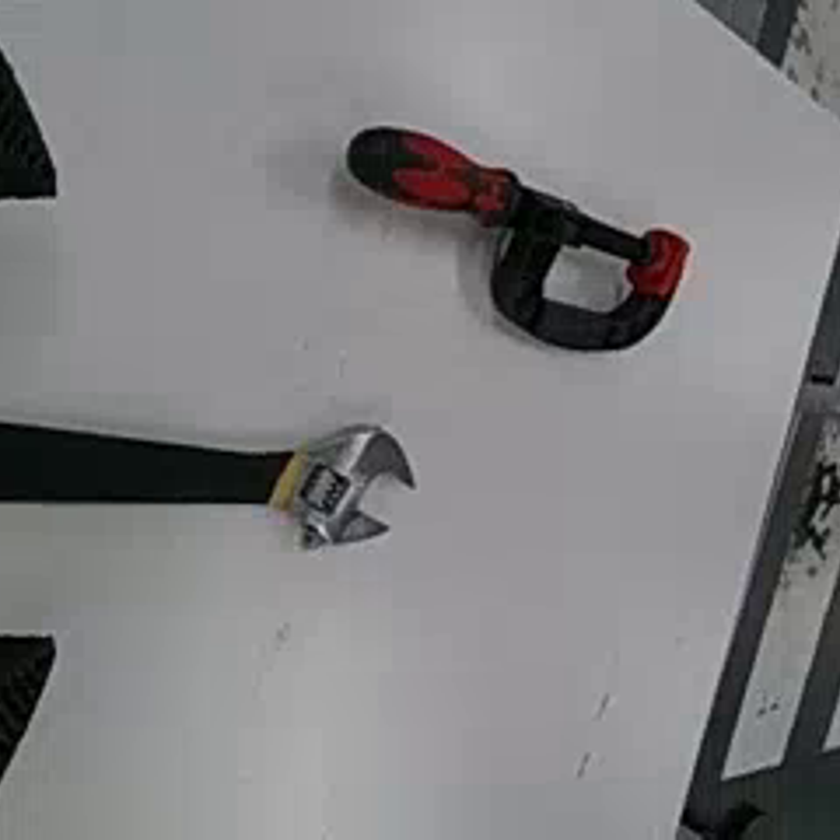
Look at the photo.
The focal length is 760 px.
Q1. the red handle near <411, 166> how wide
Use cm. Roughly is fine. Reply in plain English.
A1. I'd estimate 2 cm.

